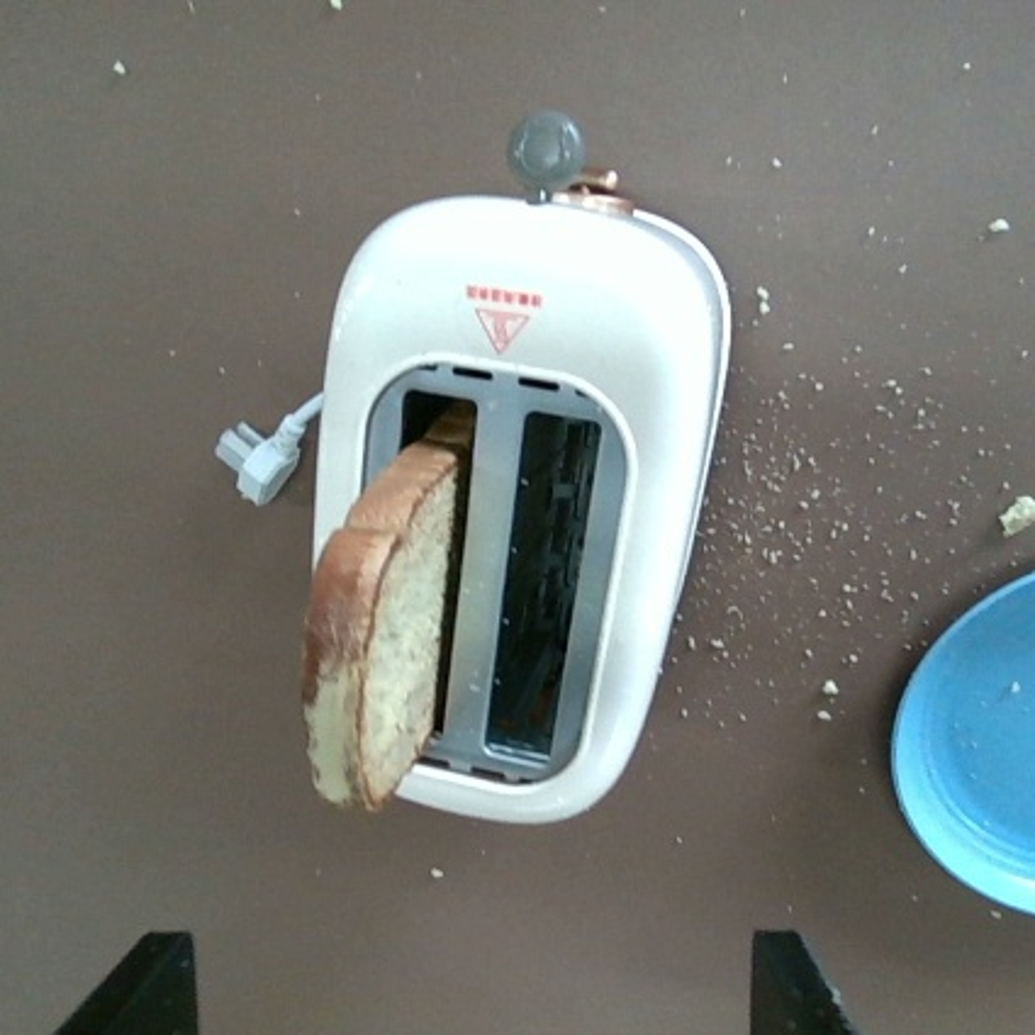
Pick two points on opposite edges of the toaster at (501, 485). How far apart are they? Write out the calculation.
Physical size ~ 24.0 cm
Edges: (437, 806), (574, 126)
Apparent size = sqrt((574 - 437)**2 + (806 - 126)**2) = 694 px
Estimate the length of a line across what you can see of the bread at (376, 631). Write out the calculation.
Physical size ~ 11.1 cm
Edges: (351, 804), (403, 452)
Apparent size = sqrt((403 - 351)**2 + (804 - 452)**2) = 356 px
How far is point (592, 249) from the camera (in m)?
0.286
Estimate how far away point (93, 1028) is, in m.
0.119
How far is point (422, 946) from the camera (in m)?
0.598
